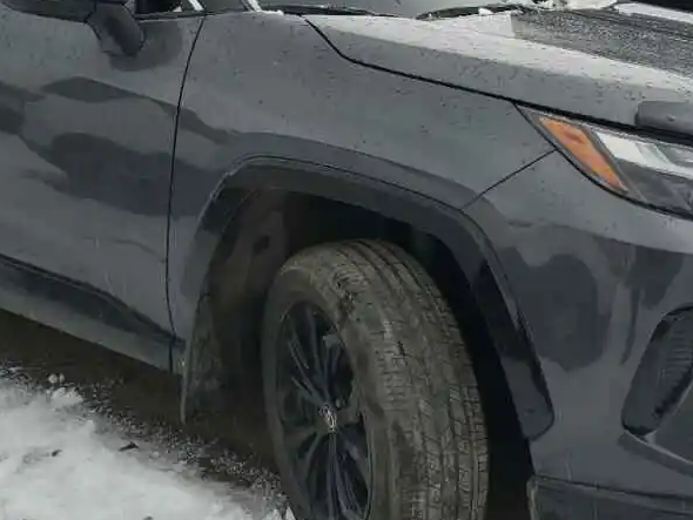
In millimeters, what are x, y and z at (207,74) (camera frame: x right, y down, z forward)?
(-329, -438, 2773)

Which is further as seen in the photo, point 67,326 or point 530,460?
point 67,326

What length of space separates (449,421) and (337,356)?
1.09ft

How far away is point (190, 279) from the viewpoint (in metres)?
2.83

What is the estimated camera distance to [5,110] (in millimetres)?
3212

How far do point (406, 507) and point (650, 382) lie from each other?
1.90ft

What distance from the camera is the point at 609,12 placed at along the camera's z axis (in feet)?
11.0

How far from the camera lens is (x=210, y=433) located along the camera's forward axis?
139 inches

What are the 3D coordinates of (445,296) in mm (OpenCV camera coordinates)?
(213, 77, 2558)

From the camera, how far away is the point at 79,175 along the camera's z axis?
3051 millimetres

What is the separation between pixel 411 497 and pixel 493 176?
0.68 m

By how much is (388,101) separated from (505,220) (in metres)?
0.39

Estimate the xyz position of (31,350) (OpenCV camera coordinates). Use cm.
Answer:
(-109, 31, 410)

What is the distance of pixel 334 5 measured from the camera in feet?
9.61

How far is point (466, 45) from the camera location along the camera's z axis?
258cm

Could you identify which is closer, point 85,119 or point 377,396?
point 377,396

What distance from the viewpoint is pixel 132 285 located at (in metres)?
3.01

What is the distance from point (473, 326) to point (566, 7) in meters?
1.23

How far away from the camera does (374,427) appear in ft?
8.09

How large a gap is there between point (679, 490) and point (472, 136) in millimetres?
772

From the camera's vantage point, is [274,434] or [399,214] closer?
[399,214]
